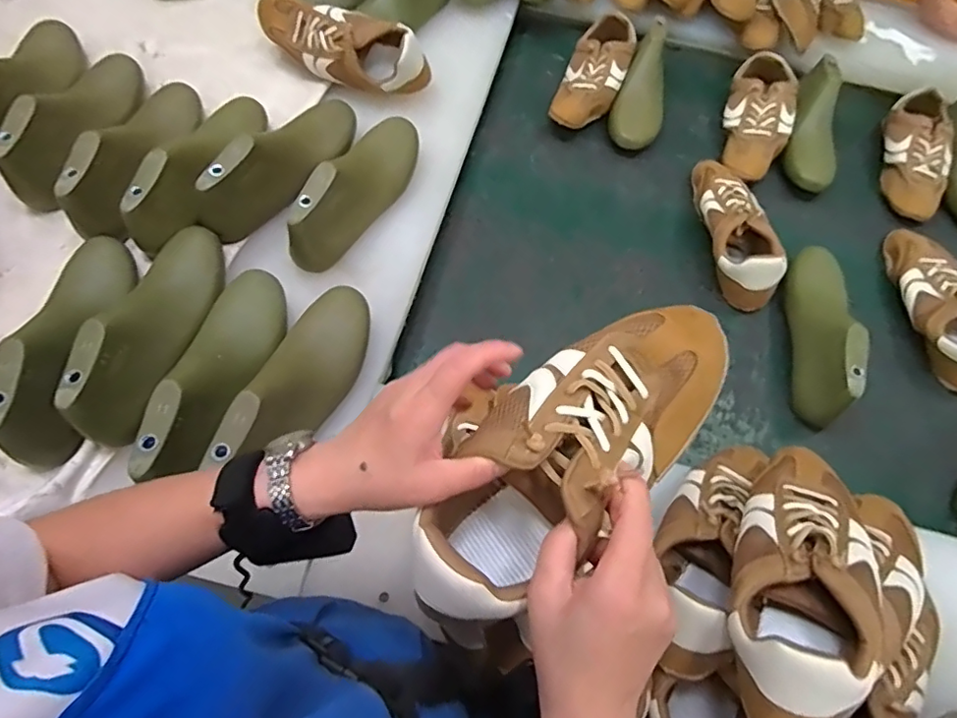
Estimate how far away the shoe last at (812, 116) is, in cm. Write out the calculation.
Opposite edges: (825, 54), (815, 194)
Physical span ≈ 23.6 cm
Span in the image = √((825 − 815)² + (194 − 54)²) = 140 px
Focal length ≈ 550 px
Distance = focal length × physical span / span in the image = 550 × 23.6 / 140 = 92.7 cm
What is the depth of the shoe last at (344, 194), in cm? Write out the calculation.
Opposite edges: (412, 124), (289, 252)
Physical span ≈ 23.3 cm
Span in the image = √((412 − 289)² + (252 − 124)²) = 178 px
Distance = focal length × physical span / span in the image = 550 × 23.3 / 178 = 72.0 cm
